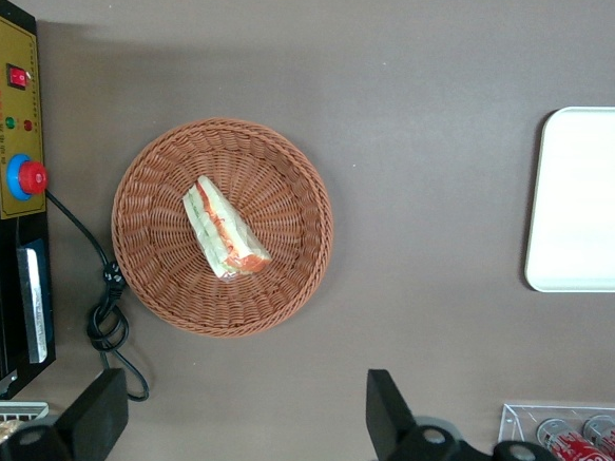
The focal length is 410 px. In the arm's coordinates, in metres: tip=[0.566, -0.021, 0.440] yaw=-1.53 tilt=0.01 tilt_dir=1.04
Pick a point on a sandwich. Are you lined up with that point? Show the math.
Sandwich: at (233, 252)
Where the gripper would land: (272, 234)
Offset right in the picture ~ -0.043 m
Offset up in the picture ~ -0.006 m
Picture right, in the arm's axes = (cos(yaw), sin(yaw)) = (cos(-1.53), sin(-1.53)) = (0.041, -0.999)
Picture up, in the arm's axes = (-sin(yaw), cos(yaw)) = (0.999, 0.041)
Move = offset right * picture right + offset up * picture up = -0.043 * (0.041, -0.999) + (-0.006) * (0.999, 0.041) = (-0.008, 0.043) m
Goal = tip + move = (0.566, -0.021) + (-0.008, 0.043) = (0.558, 0.022) m
Distance to move = sqrt((-0.008)**2 + 0.043**2) = 0.044 m
Lined up (within 0.02 m)? 0.044 >= 0.02, so no
